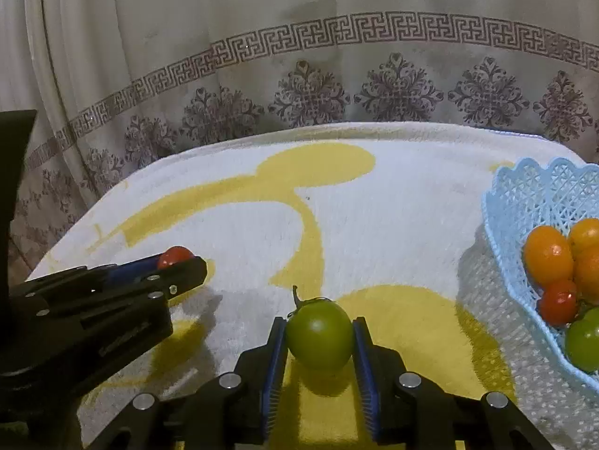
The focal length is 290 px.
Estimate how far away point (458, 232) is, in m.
0.204
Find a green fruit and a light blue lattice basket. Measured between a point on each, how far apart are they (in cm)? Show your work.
Green fruit: pixel (319, 331), depth ≈ 10.5 cm
Light blue lattice basket: pixel (527, 195), depth ≈ 16.9 cm
Offset in the image plane ≈ 17.1 cm
Depth offset = 16.9 − 10.5 = 6.4 cm
Total distance = √(offset in the image plane² + depth offset²) = √(17.1² + 6.4²) = 18.3 cm
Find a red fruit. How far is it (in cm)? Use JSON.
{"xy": [558, 303], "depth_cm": 11.6}
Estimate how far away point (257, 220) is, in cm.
26.8
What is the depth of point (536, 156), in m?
0.258
